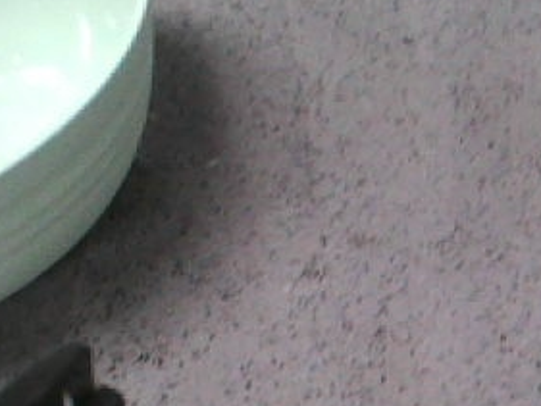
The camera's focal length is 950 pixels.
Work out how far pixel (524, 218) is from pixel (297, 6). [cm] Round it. 16
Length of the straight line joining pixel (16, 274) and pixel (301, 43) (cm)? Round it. 18
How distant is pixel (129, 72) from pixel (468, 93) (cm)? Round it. 16
